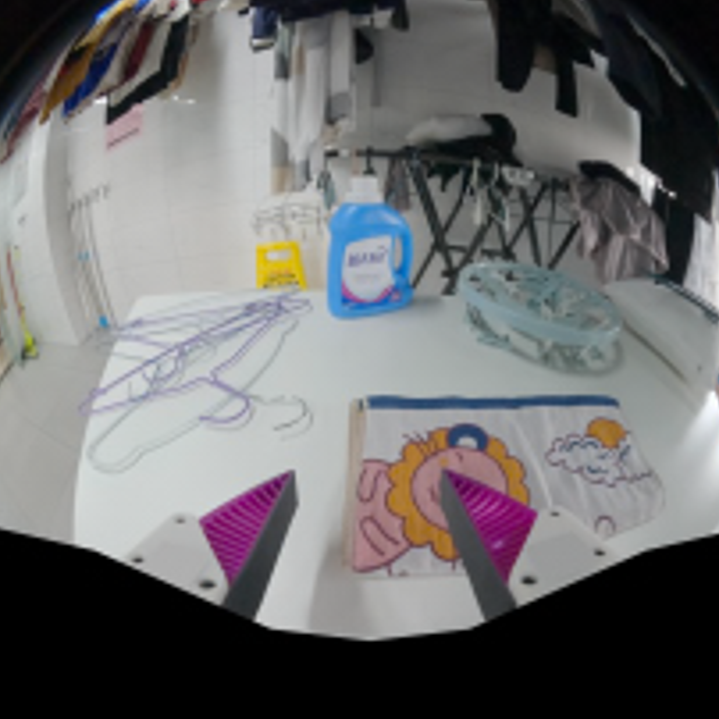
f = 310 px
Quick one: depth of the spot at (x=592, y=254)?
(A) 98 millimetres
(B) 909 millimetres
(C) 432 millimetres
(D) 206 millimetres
(B)
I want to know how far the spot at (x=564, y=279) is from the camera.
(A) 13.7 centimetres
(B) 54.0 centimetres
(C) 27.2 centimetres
(B)
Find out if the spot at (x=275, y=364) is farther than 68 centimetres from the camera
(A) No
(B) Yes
(A)
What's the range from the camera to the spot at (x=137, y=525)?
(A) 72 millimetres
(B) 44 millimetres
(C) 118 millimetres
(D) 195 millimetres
(D)
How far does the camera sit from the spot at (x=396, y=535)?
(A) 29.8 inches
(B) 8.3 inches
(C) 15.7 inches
(B)
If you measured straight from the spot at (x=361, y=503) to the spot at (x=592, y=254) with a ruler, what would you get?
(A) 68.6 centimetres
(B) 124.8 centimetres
(B)
